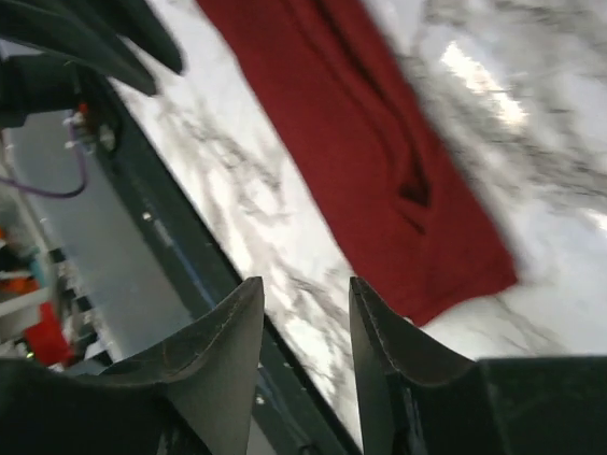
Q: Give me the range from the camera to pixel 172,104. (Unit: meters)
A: 0.383 meters
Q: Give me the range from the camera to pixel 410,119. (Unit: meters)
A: 0.197 meters
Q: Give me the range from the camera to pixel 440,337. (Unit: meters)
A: 0.246 meters
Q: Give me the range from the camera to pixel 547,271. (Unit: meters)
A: 0.188 meters
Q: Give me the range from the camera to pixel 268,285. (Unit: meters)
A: 0.364 meters
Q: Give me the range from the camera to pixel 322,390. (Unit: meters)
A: 0.356 meters
